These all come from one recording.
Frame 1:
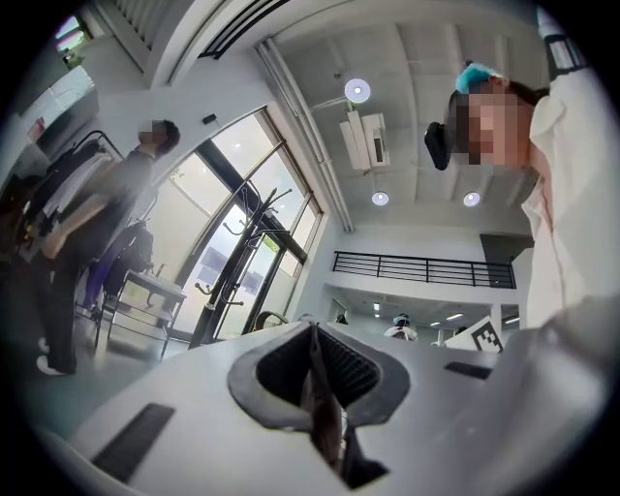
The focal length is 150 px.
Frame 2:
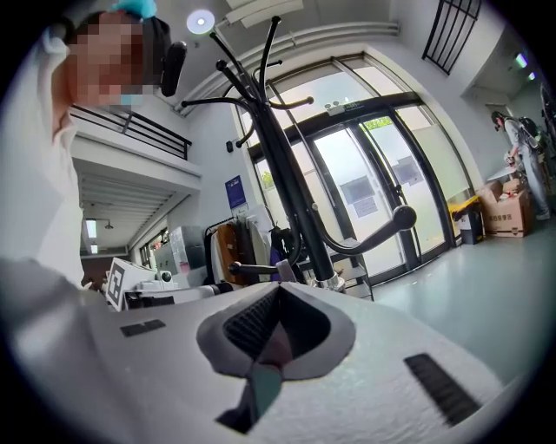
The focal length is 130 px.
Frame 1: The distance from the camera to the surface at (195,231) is 177cm.
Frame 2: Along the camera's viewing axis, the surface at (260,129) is 23cm out.
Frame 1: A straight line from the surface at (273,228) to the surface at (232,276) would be 128cm long.
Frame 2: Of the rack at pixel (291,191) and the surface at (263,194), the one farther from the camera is the surface at (263,194).
